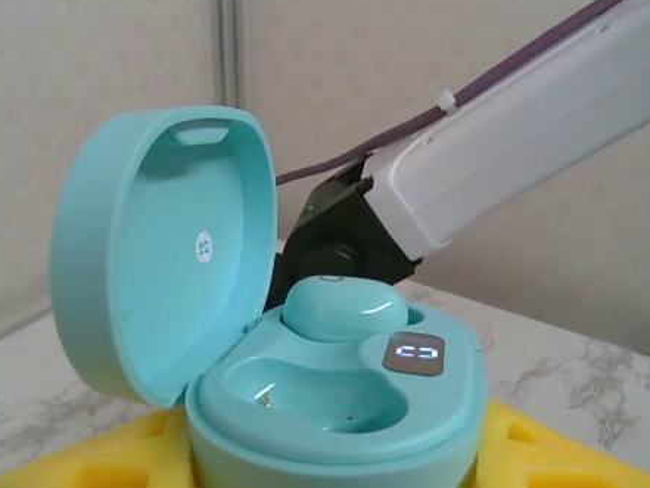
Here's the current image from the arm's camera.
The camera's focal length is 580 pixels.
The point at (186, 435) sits 0.076 m from the camera.
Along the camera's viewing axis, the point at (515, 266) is 0.793 m out.
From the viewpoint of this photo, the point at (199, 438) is 0.069 m away.
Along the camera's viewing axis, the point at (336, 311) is 0.095 m out.
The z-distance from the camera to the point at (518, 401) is 0.584 m.
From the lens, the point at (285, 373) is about 0.084 m away.
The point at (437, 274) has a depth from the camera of 0.862 m.
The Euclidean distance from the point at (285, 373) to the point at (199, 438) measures 0.018 m.
